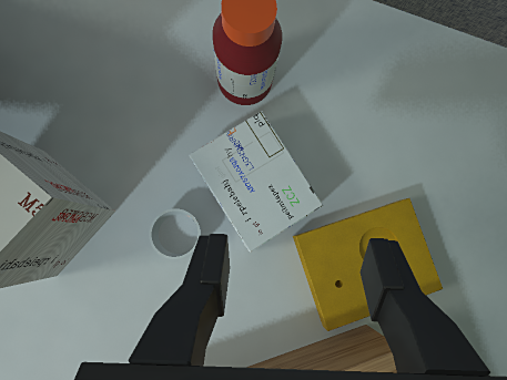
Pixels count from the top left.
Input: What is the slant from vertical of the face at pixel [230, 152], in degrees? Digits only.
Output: 90
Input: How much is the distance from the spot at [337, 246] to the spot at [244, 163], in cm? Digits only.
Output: 8.8
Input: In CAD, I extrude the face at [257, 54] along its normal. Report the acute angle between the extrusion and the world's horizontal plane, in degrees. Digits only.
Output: 26
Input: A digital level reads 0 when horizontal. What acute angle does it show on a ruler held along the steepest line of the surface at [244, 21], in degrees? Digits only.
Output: 0
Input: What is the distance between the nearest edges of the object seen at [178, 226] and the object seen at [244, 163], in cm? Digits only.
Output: 1.9
